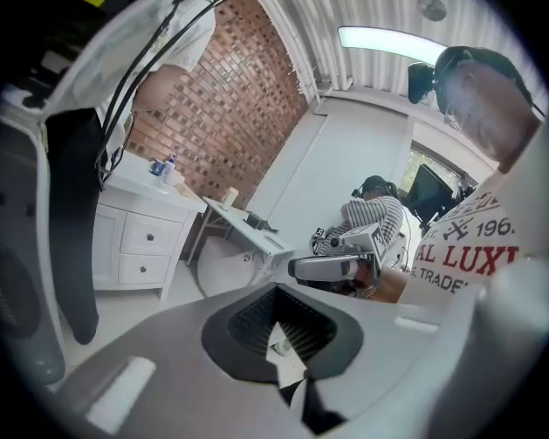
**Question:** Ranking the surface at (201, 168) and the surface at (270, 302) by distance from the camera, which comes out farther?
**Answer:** The surface at (201, 168).

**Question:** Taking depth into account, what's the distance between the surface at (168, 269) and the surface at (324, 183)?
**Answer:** 1.69 metres.

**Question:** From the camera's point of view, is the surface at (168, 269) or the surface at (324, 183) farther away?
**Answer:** The surface at (324, 183).

